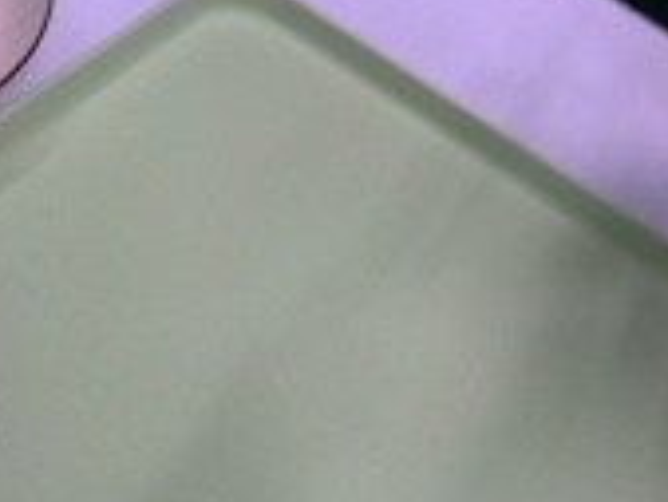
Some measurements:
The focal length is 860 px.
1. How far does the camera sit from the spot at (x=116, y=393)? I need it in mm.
Around 213 millimeters.
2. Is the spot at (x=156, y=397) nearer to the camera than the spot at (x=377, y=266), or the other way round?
It looks like the spot at (x=156, y=397) is nearer.
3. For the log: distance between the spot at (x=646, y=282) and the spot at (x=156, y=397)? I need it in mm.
I'd say 202 millimeters.
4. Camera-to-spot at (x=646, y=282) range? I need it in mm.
It's 331 millimeters away.
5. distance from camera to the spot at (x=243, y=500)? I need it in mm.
Somewhere near 209 millimeters.
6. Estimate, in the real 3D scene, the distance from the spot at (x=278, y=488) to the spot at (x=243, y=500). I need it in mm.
That's roughly 10 millimeters.
